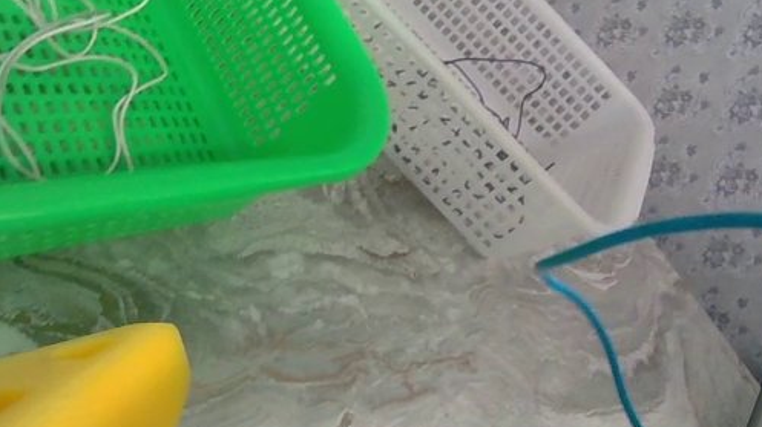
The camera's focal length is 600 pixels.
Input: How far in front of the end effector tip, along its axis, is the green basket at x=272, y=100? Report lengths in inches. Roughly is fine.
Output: 10 inches.
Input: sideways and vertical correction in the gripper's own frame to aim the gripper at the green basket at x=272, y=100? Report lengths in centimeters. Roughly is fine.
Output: Left by 12 centimeters; down by 6 centimeters.
